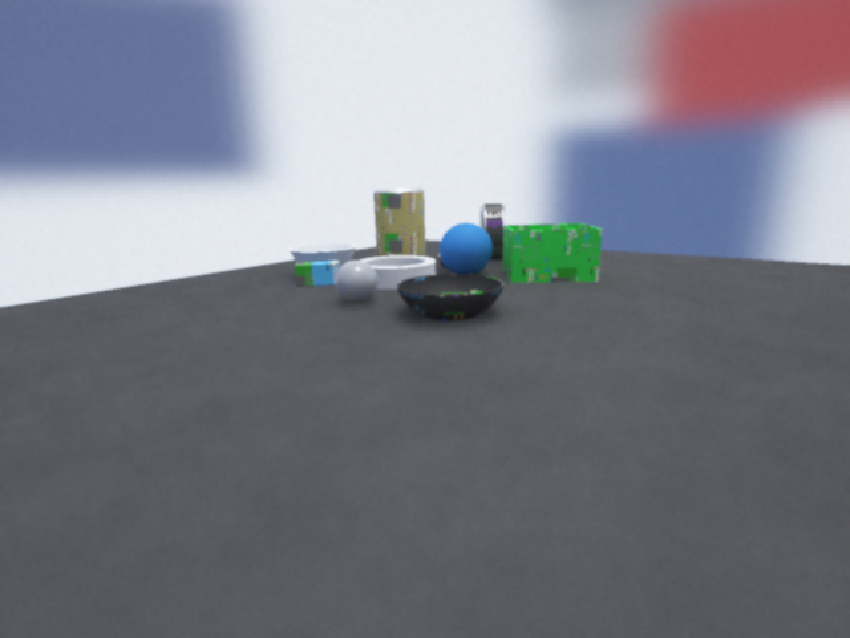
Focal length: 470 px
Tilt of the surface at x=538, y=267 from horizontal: 90 deg
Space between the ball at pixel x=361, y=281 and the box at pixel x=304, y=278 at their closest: 3.2 inches
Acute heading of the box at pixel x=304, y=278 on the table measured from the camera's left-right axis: 11 deg
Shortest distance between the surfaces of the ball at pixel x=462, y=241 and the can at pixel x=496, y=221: 2.4 inches
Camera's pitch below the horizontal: 16 deg
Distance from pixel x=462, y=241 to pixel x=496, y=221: 5.3 inches
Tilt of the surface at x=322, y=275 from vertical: 0 deg
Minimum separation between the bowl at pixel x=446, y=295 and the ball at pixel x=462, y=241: 4.1 inches
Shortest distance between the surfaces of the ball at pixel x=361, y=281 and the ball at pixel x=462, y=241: 5.0 inches
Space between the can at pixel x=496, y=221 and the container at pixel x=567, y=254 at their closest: 2.1 inches
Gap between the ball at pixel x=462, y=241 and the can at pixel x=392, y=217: 2.5 inches
